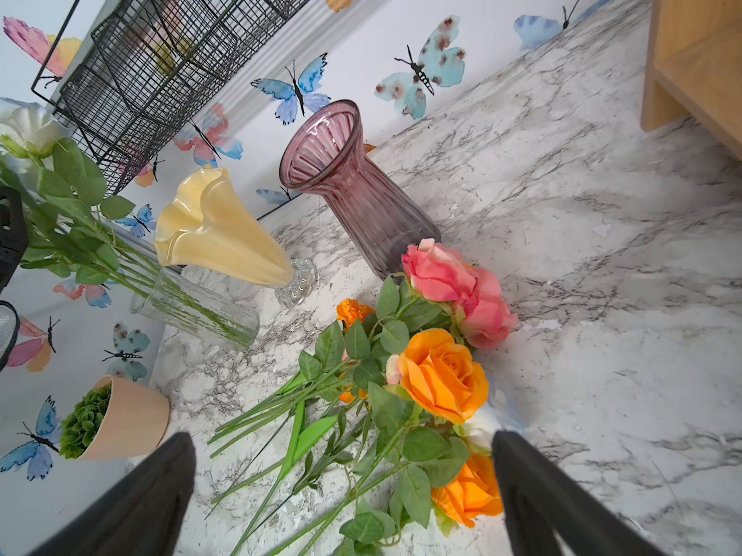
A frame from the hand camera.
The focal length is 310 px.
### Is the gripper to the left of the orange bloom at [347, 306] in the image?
yep

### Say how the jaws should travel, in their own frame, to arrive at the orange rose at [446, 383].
right by 86 mm, down by 95 mm, forward by 125 mm

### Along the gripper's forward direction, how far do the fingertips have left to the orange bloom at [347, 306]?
289 mm

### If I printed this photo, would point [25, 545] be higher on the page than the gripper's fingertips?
nope

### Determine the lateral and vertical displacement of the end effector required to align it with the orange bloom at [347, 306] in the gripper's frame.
right by 12 mm, down by 129 mm

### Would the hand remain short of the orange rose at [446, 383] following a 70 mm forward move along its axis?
yep

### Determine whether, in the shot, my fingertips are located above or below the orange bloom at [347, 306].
below

